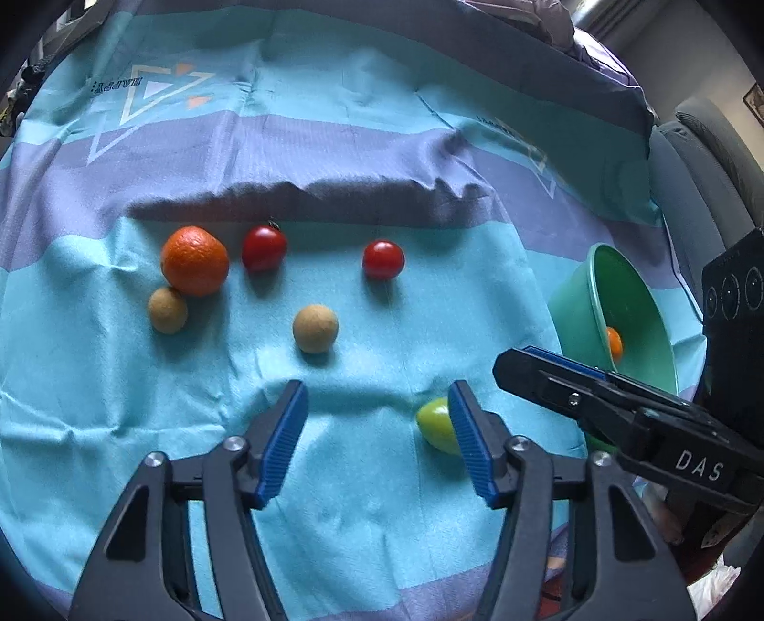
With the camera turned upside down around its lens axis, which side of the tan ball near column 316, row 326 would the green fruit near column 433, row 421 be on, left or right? left
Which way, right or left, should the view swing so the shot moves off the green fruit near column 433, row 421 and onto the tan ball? left
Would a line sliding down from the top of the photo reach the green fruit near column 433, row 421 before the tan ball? no
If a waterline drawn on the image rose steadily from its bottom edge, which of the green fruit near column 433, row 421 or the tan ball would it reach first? the green fruit
